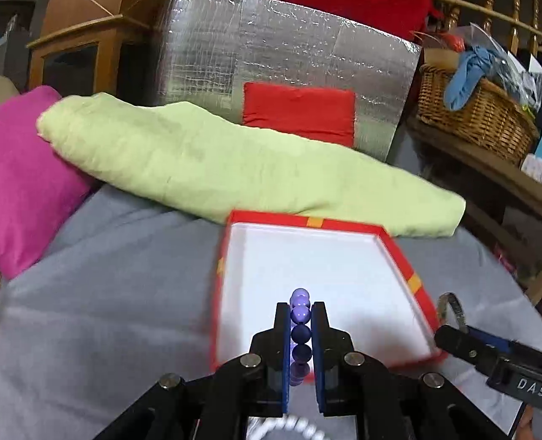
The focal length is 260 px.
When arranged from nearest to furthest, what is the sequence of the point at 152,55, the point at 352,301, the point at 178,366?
the point at 178,366, the point at 352,301, the point at 152,55

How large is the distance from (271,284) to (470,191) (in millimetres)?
1008

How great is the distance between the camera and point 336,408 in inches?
2.21

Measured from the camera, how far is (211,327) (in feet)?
0.812

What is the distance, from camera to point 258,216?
0.409m

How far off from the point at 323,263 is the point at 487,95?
714 millimetres

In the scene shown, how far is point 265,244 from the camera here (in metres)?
0.380

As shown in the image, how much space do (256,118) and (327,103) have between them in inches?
10.17

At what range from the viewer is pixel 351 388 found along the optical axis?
0.060m

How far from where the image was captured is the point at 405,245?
452 mm

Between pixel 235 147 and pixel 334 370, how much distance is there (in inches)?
17.07

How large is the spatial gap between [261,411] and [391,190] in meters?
0.517

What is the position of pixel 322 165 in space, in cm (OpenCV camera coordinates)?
(9.8, -10.8, 49.1)

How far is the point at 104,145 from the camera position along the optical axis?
1.070ft

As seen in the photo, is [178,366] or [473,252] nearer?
[178,366]

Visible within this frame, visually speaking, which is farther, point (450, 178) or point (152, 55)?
point (450, 178)

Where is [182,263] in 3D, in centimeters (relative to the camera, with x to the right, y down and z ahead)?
(-11.7, 5.5, 32.3)

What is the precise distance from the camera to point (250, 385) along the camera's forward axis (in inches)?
2.57

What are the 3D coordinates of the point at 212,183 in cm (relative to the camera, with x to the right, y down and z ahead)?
(-8.8, -5.6, 38.3)

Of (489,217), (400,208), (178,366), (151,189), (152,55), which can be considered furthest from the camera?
(152,55)

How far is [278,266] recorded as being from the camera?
33.9 cm

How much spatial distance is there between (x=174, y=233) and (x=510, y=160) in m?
0.894

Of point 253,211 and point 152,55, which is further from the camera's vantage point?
point 152,55
